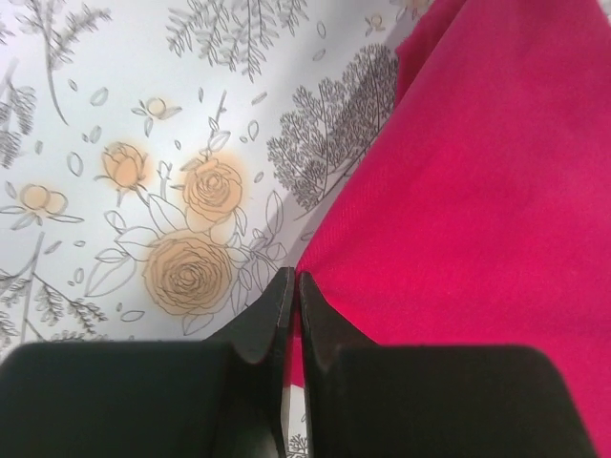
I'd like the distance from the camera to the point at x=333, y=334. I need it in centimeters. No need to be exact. 8 centimeters
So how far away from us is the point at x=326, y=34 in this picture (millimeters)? 181 millimeters
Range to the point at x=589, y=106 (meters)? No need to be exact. 0.19 meters
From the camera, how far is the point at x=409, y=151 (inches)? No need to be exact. 6 inches
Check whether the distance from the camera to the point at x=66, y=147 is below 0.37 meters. yes
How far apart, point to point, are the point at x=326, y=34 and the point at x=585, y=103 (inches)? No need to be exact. 5 inches
